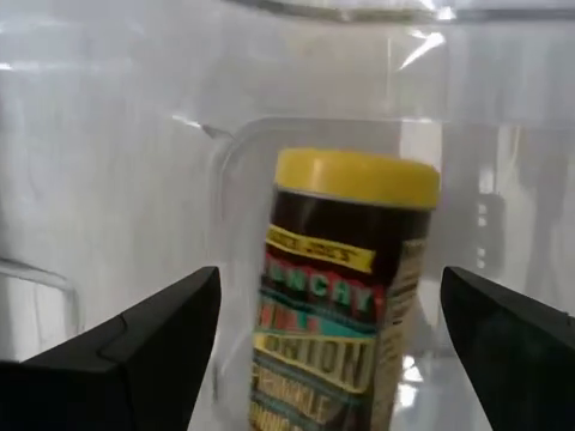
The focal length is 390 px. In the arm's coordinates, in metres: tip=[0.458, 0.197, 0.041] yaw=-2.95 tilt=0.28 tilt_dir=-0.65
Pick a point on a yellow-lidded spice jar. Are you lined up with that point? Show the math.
Yellow-lidded spice jar: pixel (346, 287)
Spot straight below the gripper: (335, 286)
Offset right in the picture ≈ 0.005 m
Offset up in the picture ≈ 0.003 m
Picture right, in the arm's axes = (cos(yaw), sin(yaw)) = (cos(-2.95), sin(-2.95)) = (-0.982, -0.190)
Picture up, in the arm's axes = (-sin(yaw), cos(yaw)) = (0.190, -0.982)
Move = offset right × picture right + offset up × picture up = 0.005 × (-0.982, -0.190) + 0.003 × (0.190, -0.982) = (-0.004, -0.004) m
New position = tip + move = (0.458, 0.197) + (-0.004, -0.004) = (0.454, 0.193) m
Distance to move = √((-0.004)² + (-0.004)²) = 0.006 m
Lined up (within 0.02 m)? 0.006 < 0.02, so yes
